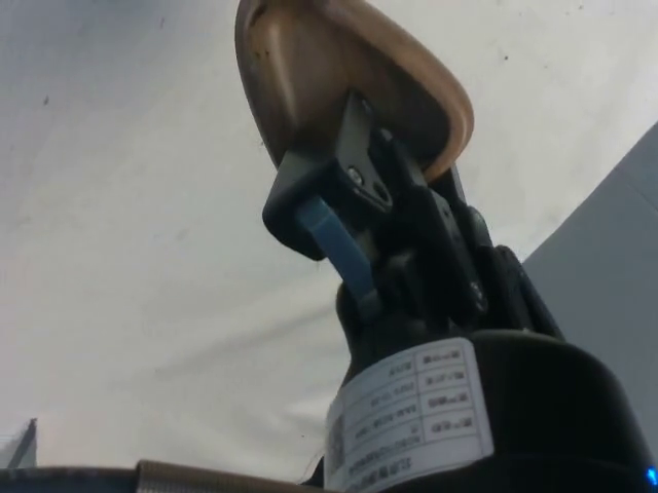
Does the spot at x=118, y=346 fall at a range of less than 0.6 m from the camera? Yes
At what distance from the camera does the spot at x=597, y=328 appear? 1.089 m
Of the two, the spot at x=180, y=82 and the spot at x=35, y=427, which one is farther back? The spot at x=35, y=427
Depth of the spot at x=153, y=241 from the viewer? 0.424 m
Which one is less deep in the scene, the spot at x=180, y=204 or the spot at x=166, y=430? The spot at x=180, y=204
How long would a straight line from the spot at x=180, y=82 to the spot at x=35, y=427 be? 0.341 m
